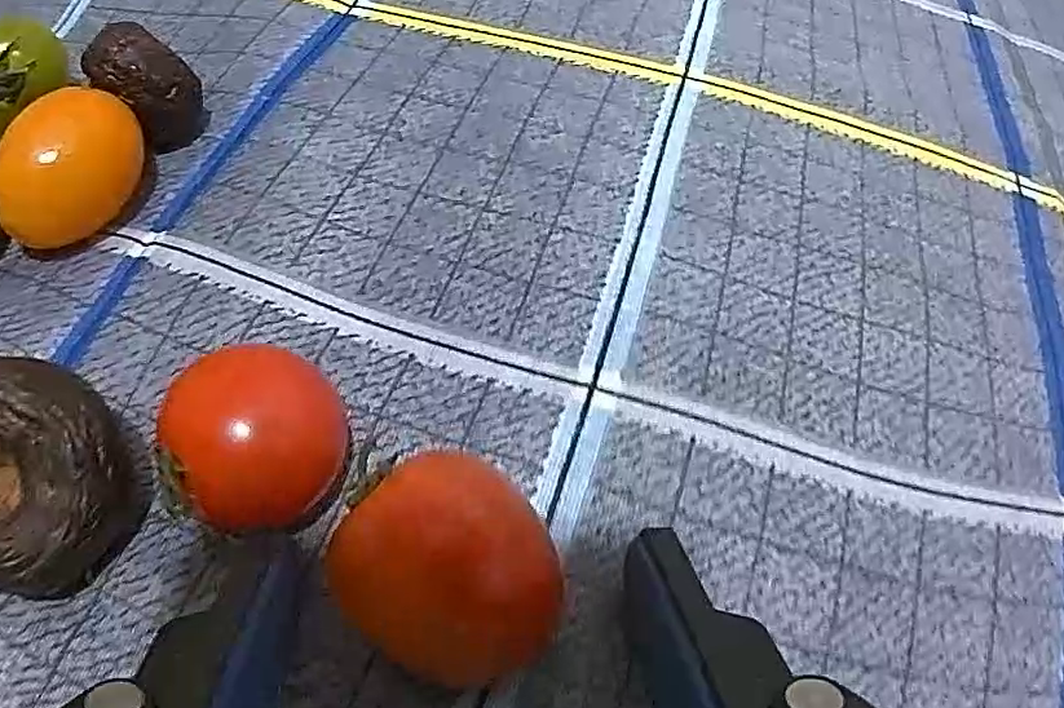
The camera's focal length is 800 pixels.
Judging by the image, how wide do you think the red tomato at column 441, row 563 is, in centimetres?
Roughly 3.3 centimetres.
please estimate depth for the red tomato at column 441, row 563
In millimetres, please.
Roughly 100 millimetres.
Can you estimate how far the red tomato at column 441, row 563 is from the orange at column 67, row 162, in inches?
Roughly 4.7 inches.
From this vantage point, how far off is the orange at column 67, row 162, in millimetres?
Roughly 155 millimetres.
